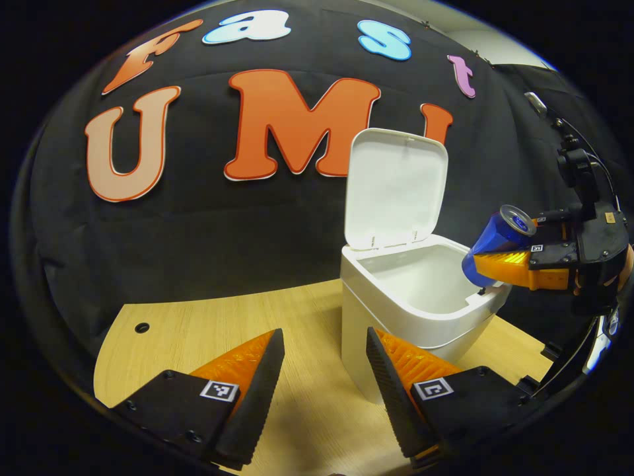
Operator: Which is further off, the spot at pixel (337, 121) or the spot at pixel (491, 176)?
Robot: The spot at pixel (491, 176).
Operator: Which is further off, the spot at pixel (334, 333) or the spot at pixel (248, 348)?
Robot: The spot at pixel (334, 333).
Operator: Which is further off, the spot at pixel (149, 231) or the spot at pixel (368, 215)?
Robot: The spot at pixel (149, 231).
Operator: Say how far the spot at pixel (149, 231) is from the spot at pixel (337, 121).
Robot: 26.1 cm.
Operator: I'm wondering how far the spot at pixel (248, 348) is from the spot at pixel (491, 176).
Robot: 50.6 cm.
